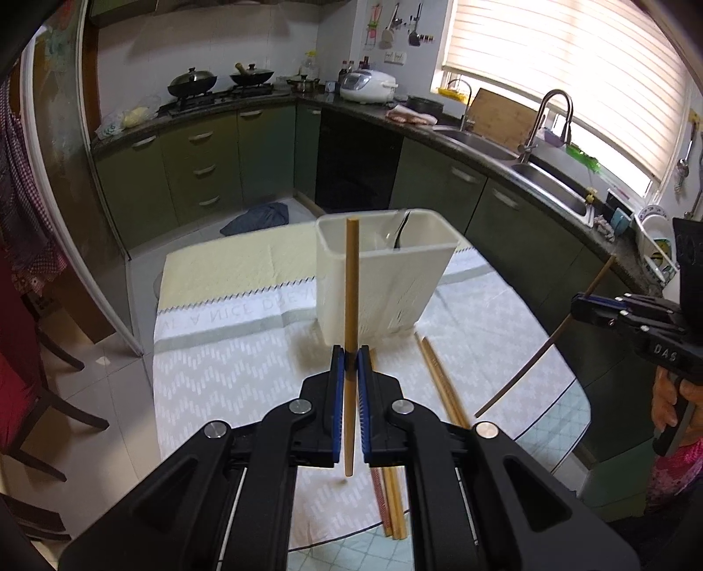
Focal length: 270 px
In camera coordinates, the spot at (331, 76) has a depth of 162.7 cm.
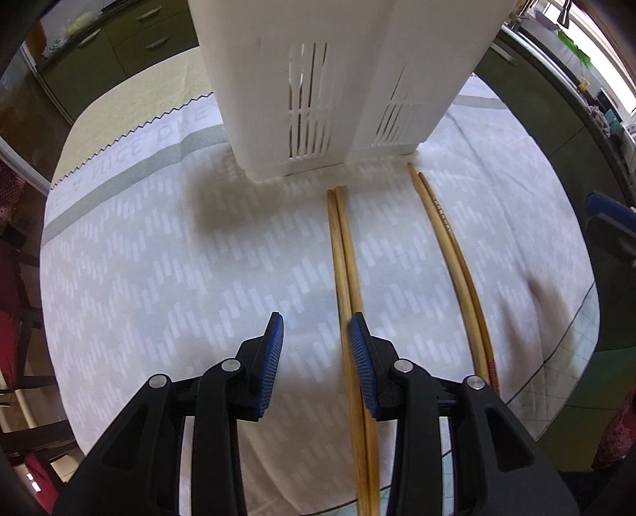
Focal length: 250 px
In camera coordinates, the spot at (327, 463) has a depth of 11.1 cm.
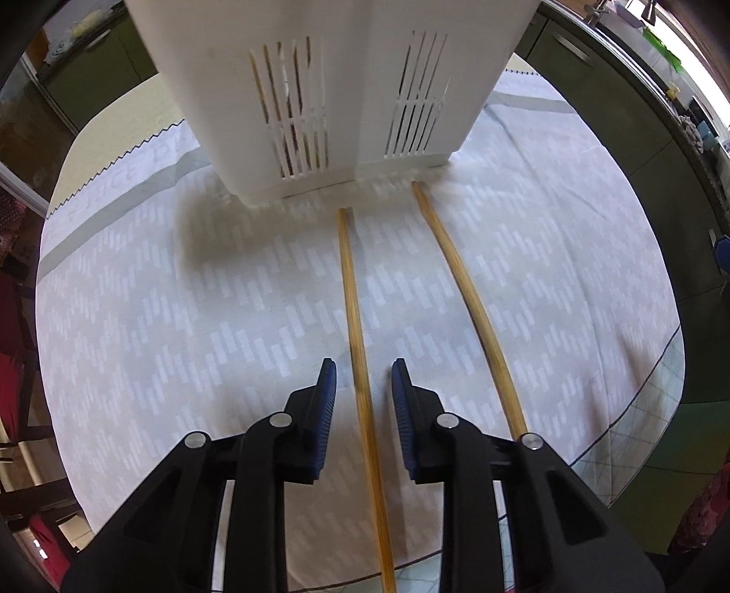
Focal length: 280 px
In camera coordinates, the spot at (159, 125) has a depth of 16.0 cm.
